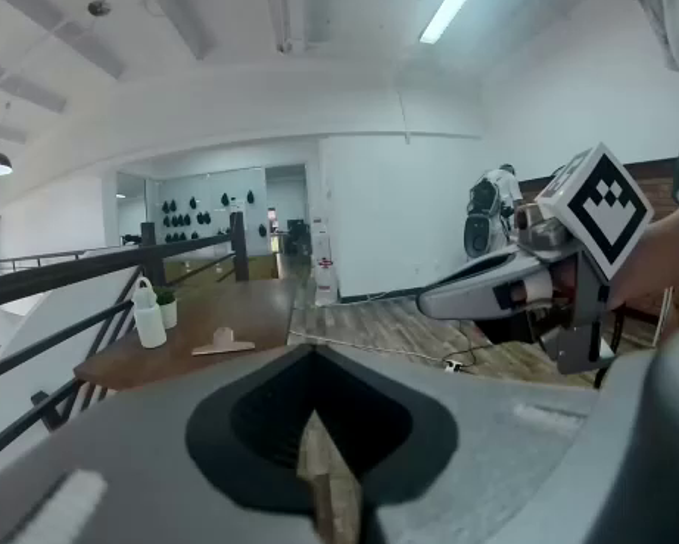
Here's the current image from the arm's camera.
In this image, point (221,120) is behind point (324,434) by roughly 1.00 m.
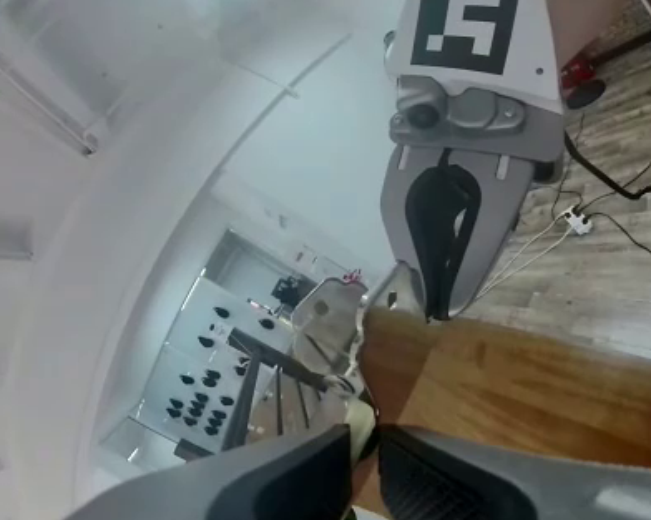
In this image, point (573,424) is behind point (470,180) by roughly 0.05 m.
